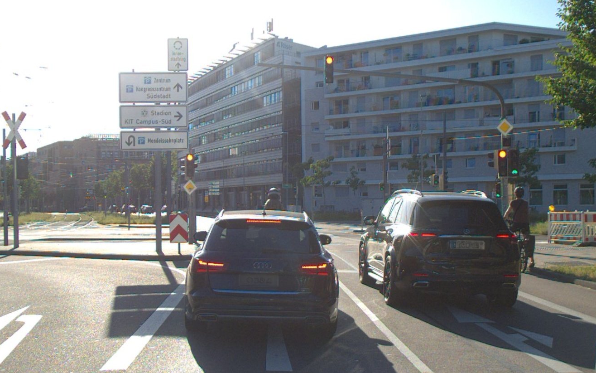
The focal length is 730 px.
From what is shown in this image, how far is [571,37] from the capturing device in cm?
1450

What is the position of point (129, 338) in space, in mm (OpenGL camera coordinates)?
(-1954, -1674, -8371)

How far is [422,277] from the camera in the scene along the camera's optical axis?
1090 cm

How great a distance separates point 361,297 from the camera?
1226 cm

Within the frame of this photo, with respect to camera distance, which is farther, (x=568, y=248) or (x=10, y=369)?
(x=568, y=248)

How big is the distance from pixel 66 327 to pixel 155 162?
6565 centimetres

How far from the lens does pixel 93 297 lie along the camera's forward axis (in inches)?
480

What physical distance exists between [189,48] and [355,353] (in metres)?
15.3

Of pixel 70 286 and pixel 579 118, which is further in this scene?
pixel 579 118

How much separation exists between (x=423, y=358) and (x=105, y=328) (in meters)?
4.02

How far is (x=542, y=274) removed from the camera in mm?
16436

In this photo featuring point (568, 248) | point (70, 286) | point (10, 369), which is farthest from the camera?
point (568, 248)

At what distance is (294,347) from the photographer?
315 inches

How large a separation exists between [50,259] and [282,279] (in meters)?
14.6

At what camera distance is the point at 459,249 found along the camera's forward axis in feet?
35.7

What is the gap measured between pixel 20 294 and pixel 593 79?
1146 cm

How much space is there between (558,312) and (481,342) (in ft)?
9.59

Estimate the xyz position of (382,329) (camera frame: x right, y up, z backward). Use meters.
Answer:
(1.07, -1.72, -9.22)

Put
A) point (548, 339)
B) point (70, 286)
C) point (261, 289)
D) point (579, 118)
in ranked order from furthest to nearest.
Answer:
point (579, 118) → point (70, 286) → point (548, 339) → point (261, 289)

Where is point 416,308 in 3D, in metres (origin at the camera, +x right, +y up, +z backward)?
(1.81, -1.78, -11.16)

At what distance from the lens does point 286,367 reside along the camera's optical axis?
721cm

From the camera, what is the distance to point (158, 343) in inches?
319

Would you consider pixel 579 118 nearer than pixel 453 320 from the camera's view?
No
